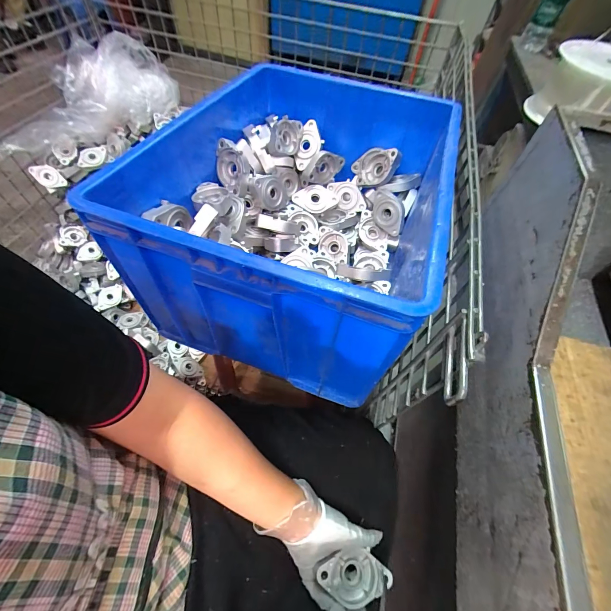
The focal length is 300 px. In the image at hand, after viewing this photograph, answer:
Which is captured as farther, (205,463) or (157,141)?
(157,141)

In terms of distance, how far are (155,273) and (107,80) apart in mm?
911

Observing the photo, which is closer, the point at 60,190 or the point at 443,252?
the point at 443,252

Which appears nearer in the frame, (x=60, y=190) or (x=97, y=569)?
(x=97, y=569)

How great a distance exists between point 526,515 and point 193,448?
314mm

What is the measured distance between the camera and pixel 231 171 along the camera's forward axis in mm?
570

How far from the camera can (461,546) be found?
0.319m

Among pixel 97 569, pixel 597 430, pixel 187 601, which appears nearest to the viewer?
pixel 97 569

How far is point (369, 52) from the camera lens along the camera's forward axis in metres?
1.014

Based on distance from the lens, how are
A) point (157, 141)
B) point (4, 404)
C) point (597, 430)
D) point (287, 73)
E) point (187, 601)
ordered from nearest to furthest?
point (4, 404) < point (597, 430) < point (187, 601) < point (157, 141) < point (287, 73)

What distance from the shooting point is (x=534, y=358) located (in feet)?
0.954

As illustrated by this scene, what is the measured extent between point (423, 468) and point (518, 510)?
536mm

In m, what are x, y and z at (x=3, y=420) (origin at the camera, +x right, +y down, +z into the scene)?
(-0.172, 0.065, 0.172)

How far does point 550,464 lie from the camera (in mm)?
240

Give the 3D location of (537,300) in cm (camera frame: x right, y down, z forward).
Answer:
(23.3, -0.5, 30.4)

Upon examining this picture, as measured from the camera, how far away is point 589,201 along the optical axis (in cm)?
29.1

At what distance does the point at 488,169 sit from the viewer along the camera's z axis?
143.3 cm

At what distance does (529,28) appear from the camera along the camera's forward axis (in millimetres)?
1454

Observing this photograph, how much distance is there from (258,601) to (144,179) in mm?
578

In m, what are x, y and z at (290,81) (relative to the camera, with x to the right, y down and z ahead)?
(-0.031, -0.456, 0.616)

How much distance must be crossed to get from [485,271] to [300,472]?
1.256 ft

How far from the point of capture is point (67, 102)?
0.948m

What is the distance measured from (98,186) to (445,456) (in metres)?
0.820
